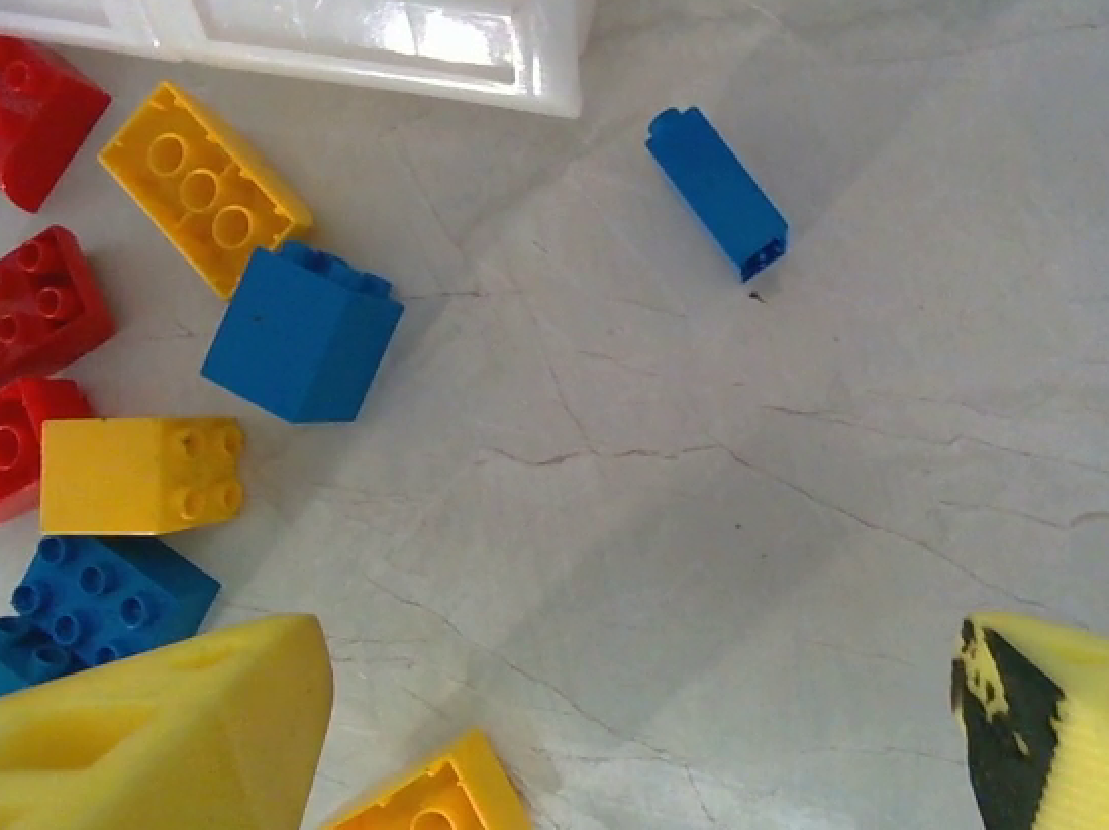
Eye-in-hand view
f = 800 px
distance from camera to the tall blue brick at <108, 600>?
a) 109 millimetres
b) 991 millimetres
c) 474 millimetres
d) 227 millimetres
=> d
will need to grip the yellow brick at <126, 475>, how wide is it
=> 31 millimetres
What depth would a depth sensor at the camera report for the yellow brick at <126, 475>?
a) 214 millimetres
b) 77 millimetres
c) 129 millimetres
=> a
